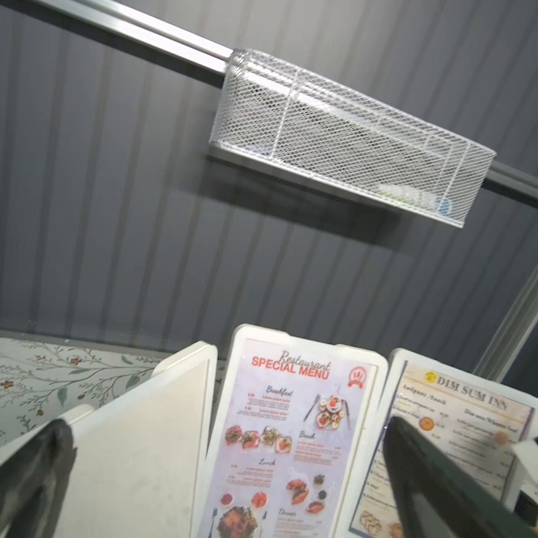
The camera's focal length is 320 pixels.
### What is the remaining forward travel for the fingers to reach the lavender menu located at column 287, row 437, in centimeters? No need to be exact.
Around 14 cm forward.

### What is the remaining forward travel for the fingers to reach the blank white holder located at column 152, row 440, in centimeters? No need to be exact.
Around 7 cm forward.

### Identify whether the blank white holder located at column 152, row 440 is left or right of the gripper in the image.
From what I can see, left.

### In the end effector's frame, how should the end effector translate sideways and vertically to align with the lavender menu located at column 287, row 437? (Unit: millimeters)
Shift 60 mm right and 199 mm down.

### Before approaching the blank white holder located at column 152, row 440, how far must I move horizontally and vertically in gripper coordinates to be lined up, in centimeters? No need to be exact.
Go 5 cm left and 11 cm down.

